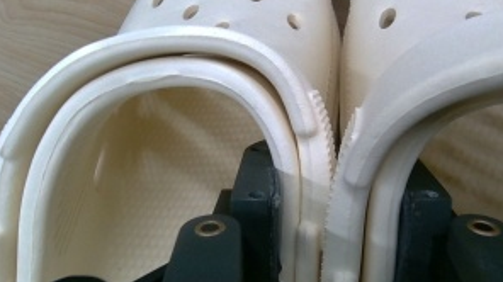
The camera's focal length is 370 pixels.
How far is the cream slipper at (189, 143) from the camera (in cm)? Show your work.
Physical span ≈ 7.9 cm
Edges: (1, 136), (332, 150)
Span in pixels = √((332 - 1)² + (150 - 136)²) = 331 px
Distance = focal length × physical span / span in pixels = 370 × 7.9 / 331 = 8.8 cm
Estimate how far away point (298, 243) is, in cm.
8.6
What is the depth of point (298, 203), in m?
0.087
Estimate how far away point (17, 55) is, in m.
0.287
